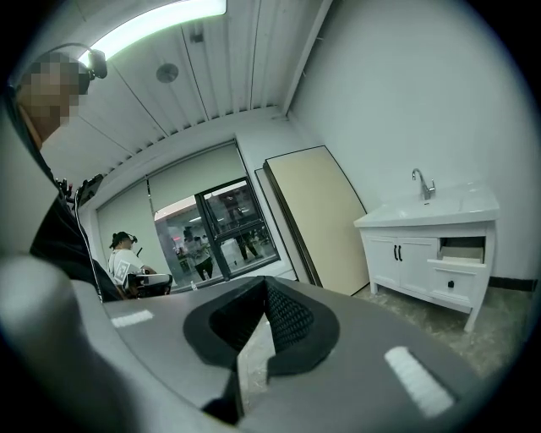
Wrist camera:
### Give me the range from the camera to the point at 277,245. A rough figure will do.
2.05 m

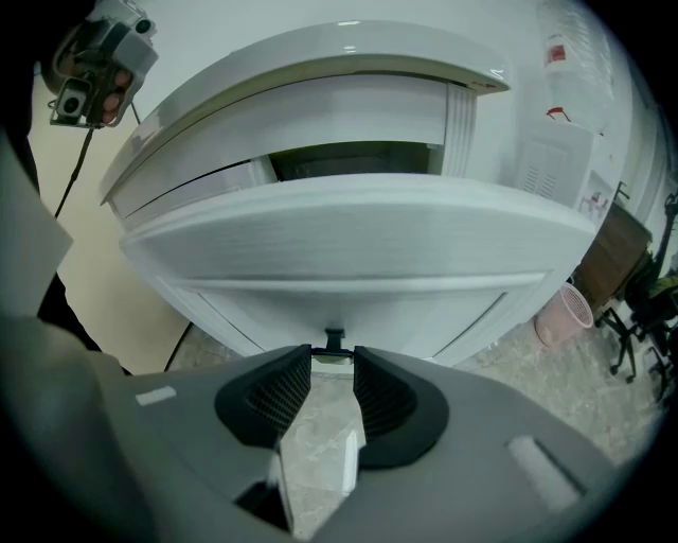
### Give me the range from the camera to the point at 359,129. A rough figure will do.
0.18 m

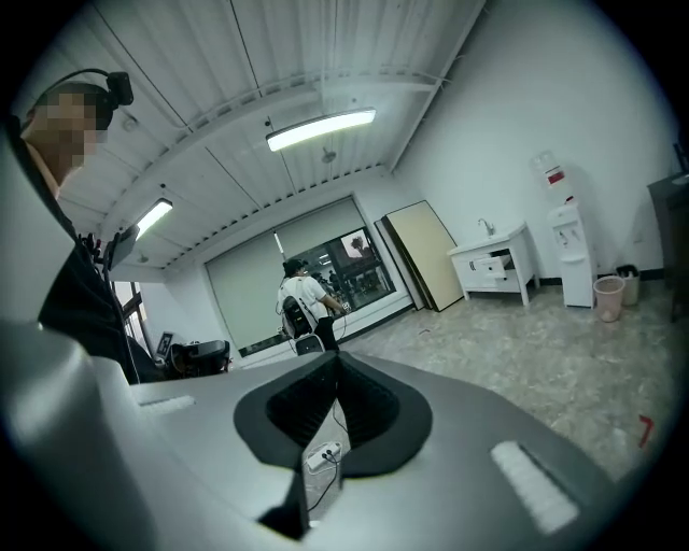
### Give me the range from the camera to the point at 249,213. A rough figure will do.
2.89 m

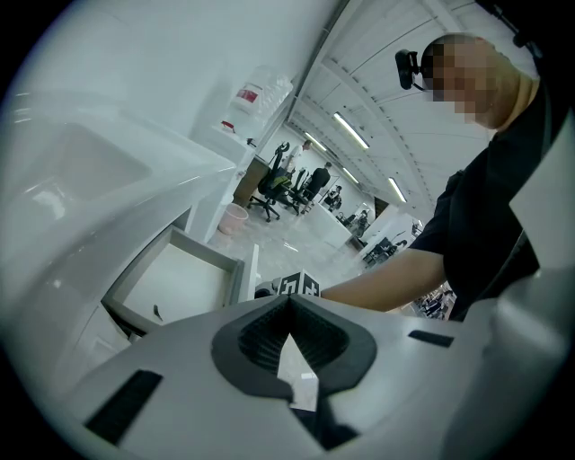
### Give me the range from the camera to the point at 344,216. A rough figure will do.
5.32 m

